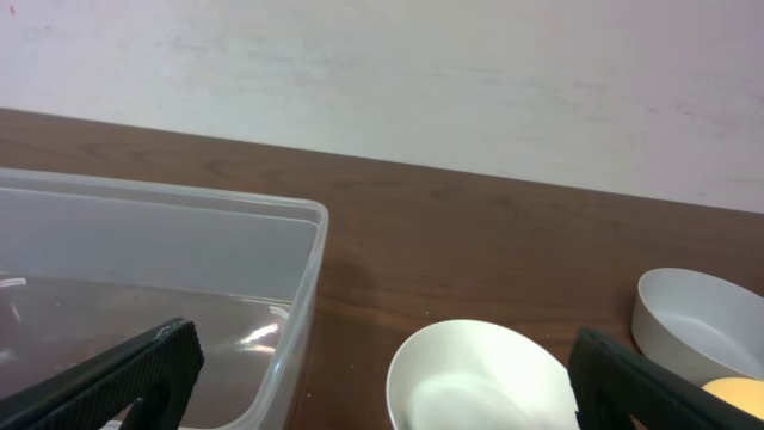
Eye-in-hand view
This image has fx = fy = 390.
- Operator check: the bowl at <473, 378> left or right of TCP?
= right
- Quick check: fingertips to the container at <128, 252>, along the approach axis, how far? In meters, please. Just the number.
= 0.201
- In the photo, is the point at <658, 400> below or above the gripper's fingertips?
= below
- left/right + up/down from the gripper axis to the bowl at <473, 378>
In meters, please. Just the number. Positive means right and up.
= (0.068, -0.154)
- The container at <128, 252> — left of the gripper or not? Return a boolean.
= true
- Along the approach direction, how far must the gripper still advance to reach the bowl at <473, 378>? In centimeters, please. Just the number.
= 13.4
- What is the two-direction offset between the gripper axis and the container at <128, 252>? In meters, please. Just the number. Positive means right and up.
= (-0.208, -0.090)
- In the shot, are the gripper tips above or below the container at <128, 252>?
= below
